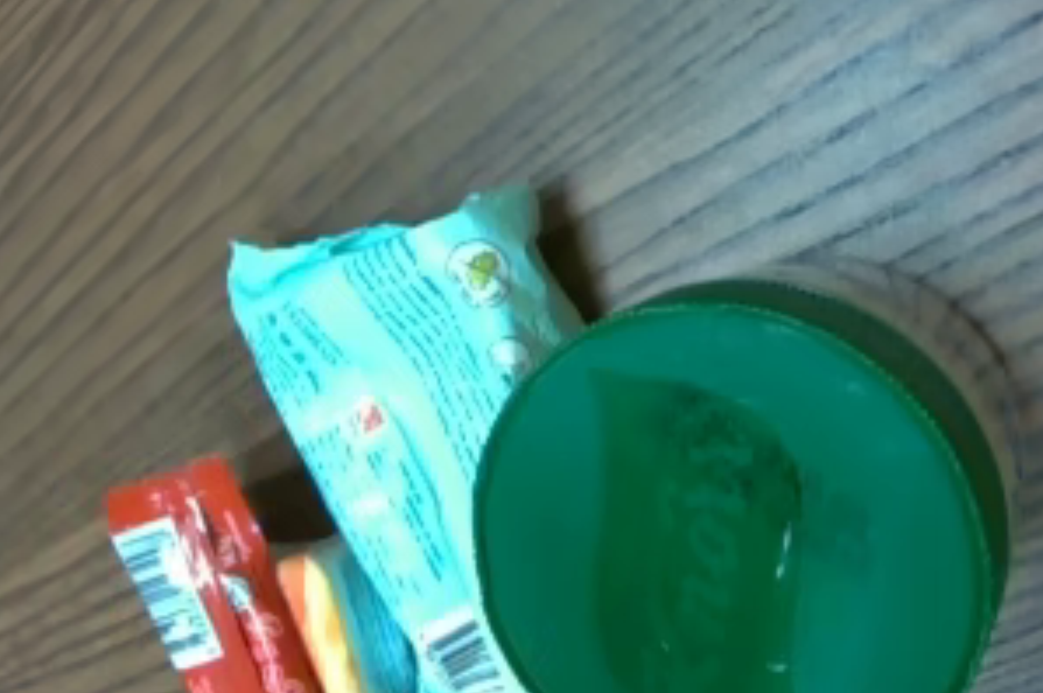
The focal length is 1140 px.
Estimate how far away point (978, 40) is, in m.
0.194
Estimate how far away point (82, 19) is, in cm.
29.2
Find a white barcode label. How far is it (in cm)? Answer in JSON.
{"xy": [152, 547], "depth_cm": 24.8}
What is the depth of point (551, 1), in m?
0.230
